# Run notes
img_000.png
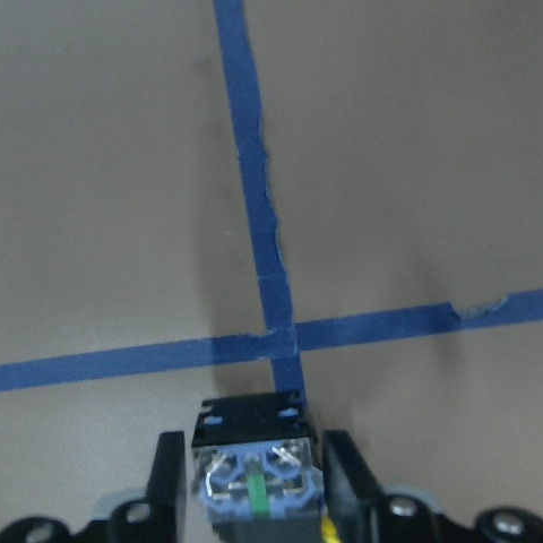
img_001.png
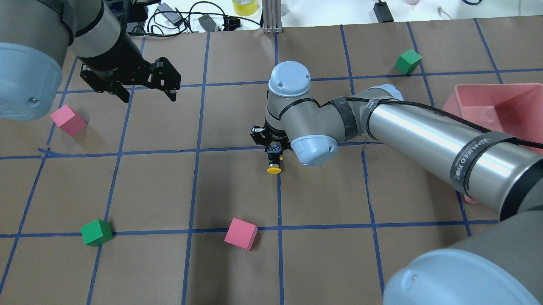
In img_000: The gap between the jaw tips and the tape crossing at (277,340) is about 4 centimeters.
